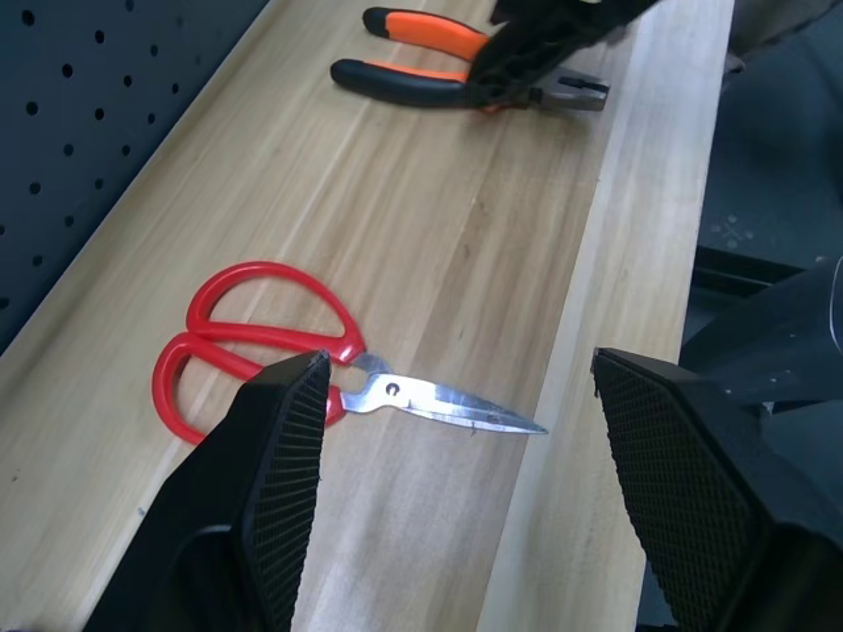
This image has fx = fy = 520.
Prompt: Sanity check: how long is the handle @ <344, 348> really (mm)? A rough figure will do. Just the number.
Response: 75

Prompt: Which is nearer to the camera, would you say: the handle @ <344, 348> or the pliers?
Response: handle

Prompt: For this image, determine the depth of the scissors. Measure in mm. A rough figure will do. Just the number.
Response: 224

